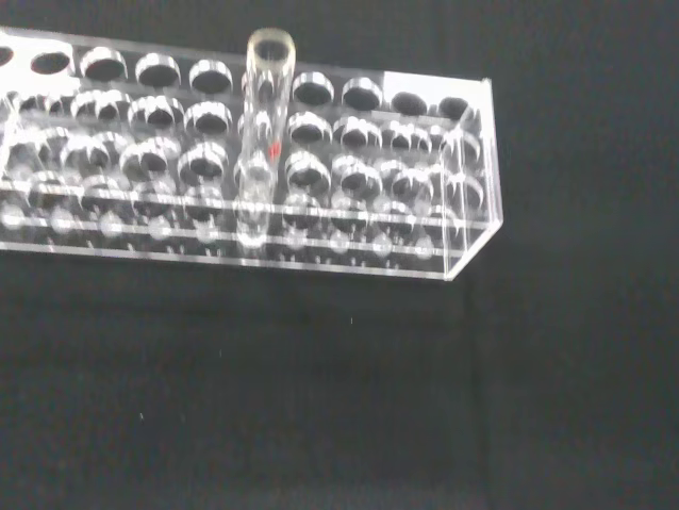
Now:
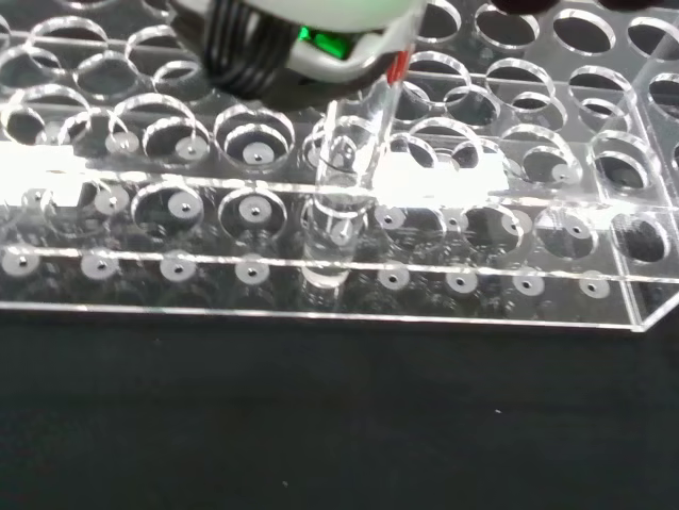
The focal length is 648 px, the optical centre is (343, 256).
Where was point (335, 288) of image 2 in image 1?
[258, 247]
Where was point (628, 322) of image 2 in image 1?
[441, 275]
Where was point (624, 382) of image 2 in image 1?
[431, 312]
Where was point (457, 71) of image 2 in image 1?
[331, 125]
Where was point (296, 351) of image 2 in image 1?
[231, 285]
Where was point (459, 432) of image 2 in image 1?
[325, 337]
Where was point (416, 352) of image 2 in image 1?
[306, 289]
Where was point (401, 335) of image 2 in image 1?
[298, 278]
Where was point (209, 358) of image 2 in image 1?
[177, 287]
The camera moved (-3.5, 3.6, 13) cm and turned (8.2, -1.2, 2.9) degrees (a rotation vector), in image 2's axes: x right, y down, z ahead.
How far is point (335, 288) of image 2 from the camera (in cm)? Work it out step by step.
Same point in image 1: (258, 247)
Lens distortion: small
With the camera's turn undone = (258, 247) rotated by (-8.2, 1.2, -2.9) degrees = (273, 344)
Disparity in x = 273 - 335 = -62 px
Pixels from centre = 273 - 343 = -70 px
Depth = (focal length · move right - pixels from centre · move ahead) / disparity = (648 · (-3.5) - (-70) · 13) / (-62) = (-2268 - (-910)) / (-62) = -1358 / (-62) = 21.9 cm
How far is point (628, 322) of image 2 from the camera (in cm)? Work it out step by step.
Same point in image 1: (441, 275)
Lens distortion: small
With the camera's turn undone = (441, 275) rotated by (-8.2, 1.2, -2.9) degrees = (460, 364)
Disparity in x = 460 - 628 = -168 px
Pixels from centre = 460 - 343 = 117 px
Depth = (focal length · move right - pixels from centre · move ahead) / disparity = (648 · (-3.5) - 117 · 13) / (-168) = (-2268 - 1521) / (-168) = -3789 / (-168) = 22.6 cm
